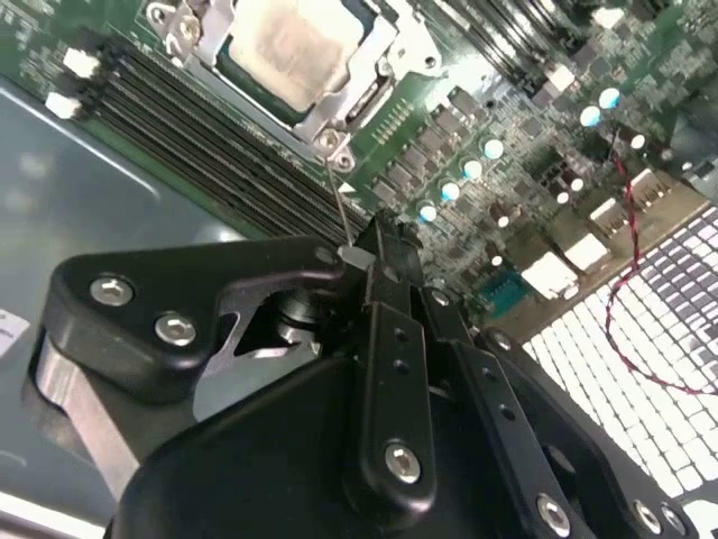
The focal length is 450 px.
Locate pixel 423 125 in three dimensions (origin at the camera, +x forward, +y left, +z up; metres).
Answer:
(0.195, -0.029, 0.062)

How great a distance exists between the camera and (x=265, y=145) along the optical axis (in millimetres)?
200

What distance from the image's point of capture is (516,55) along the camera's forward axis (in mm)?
177

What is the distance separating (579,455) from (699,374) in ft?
0.29

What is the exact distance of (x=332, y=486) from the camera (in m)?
0.06

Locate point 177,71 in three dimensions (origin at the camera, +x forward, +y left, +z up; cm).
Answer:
(18.4, 7.5, 8.2)

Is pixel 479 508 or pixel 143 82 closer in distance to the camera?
pixel 479 508

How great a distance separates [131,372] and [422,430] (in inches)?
1.77

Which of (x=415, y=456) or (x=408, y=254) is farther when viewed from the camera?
(x=408, y=254)

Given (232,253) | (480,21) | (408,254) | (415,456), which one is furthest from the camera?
(480,21)

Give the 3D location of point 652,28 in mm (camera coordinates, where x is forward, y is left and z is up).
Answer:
(174, -117, 94)

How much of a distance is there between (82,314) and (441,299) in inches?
3.42

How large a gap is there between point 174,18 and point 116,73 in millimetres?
34

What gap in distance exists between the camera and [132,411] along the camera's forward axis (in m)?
0.07

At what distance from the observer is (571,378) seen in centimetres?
18.4

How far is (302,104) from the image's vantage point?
18.5cm

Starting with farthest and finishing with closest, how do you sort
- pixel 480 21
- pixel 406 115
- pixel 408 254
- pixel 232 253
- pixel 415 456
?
1. pixel 406 115
2. pixel 480 21
3. pixel 408 254
4. pixel 232 253
5. pixel 415 456

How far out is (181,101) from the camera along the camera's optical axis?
18.9cm

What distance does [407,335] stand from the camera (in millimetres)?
93

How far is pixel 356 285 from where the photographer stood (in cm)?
11.8

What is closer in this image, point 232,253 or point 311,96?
point 232,253

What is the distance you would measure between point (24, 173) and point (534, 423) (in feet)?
0.76

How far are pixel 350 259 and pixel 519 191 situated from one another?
121mm
